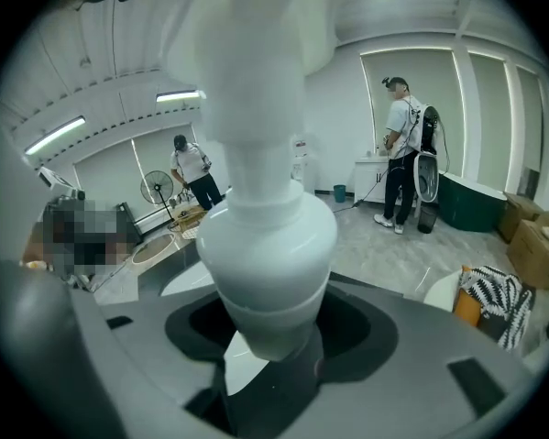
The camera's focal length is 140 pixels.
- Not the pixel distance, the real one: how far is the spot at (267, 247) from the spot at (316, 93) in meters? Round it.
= 3.0
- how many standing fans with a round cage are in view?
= one
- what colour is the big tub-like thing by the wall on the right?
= dark green
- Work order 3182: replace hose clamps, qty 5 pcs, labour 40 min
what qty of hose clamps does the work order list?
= 5 pcs
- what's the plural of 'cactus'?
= cacti (or cactuses)
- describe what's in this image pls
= A fisheye view of a bright room with a big glossy white rounded object in the foreground, people standing further back, and various furniture and boxes around.
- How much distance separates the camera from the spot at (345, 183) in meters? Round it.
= 2.4
